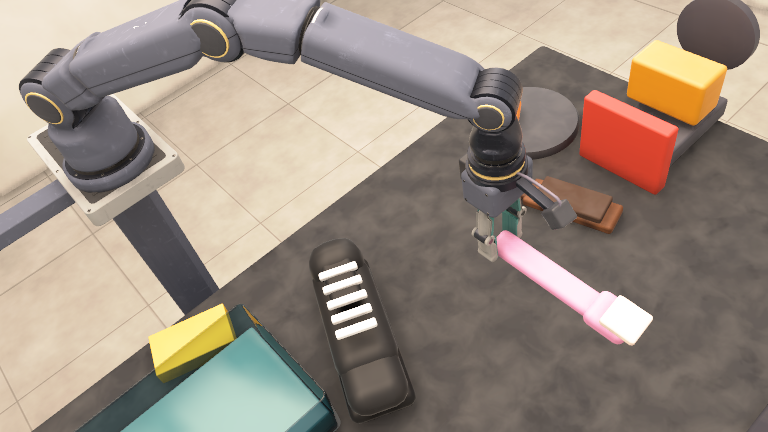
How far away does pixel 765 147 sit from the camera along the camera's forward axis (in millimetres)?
1128

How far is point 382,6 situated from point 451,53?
247.0 centimetres

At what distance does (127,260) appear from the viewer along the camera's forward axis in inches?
86.43

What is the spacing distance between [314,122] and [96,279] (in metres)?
0.975

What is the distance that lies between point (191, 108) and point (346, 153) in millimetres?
790

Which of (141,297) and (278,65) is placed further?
(278,65)

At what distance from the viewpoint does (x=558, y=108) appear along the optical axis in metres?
1.256

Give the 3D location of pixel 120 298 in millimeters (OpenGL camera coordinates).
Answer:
(-862, -270, -2090)

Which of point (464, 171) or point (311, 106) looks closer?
point (464, 171)

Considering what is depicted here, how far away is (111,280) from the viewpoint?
2148 mm

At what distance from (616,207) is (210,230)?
4.989ft

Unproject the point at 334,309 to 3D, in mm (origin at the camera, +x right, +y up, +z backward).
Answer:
(-74, -139, -952)

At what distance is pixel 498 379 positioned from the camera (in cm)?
93.0

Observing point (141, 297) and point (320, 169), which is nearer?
point (141, 297)

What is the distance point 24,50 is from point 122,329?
3.664ft

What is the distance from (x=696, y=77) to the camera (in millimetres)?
1069

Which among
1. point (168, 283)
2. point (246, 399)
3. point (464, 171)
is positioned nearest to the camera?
point (464, 171)

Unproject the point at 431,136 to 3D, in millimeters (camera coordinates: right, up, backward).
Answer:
(96, 160, -1288)

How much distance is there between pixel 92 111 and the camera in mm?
890

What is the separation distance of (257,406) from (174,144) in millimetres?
1863

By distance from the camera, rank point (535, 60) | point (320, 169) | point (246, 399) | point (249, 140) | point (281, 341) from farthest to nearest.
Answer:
point (249, 140)
point (320, 169)
point (535, 60)
point (281, 341)
point (246, 399)

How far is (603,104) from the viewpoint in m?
1.064

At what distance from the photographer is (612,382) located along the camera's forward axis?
89.9 cm
